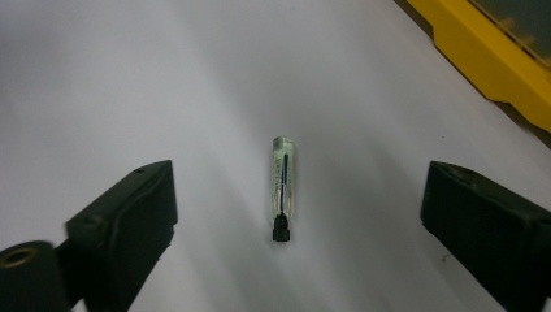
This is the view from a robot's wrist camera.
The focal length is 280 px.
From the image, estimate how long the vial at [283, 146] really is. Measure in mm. ~55 millimetres.
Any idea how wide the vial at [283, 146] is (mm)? ~10 millimetres.
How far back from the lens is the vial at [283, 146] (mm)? ~152 millimetres.
